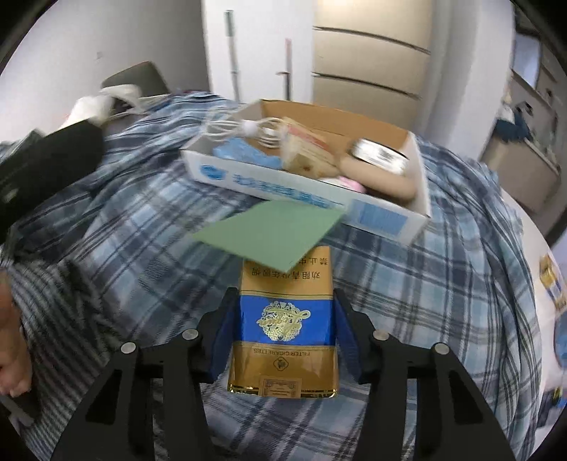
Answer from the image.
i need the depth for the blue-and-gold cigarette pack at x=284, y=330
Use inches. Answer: about 4 in
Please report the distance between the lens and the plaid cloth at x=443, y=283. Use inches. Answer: about 6 in
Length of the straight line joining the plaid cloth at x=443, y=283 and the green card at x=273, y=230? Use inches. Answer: about 6 in
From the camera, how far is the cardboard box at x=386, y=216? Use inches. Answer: about 6 in
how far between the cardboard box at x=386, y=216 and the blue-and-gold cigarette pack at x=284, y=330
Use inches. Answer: about 5 in
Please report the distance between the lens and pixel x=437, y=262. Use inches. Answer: about 6 in
